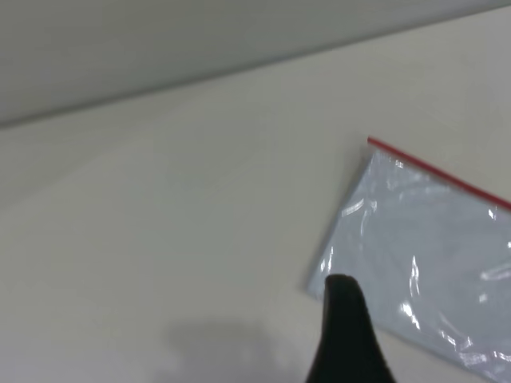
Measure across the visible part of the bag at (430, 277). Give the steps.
Actual size ≈ 23.1 cm
Edges: (403, 337), (474, 186)
Apparent size = sqrt((474 - 403)^2 + (337 - 186)^2) = 167 px
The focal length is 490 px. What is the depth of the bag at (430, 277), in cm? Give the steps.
Depth = focal length * actual size / apparent size = 490 * 23.1 / 167 = 67.8 cm
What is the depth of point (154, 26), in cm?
58.2
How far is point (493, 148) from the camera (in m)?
0.703
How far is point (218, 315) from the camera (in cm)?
62.4
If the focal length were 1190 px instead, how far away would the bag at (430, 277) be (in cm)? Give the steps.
Depth = focal length * actual size / apparent size = 1190 * 23.1 / 167 = 164.6 cm
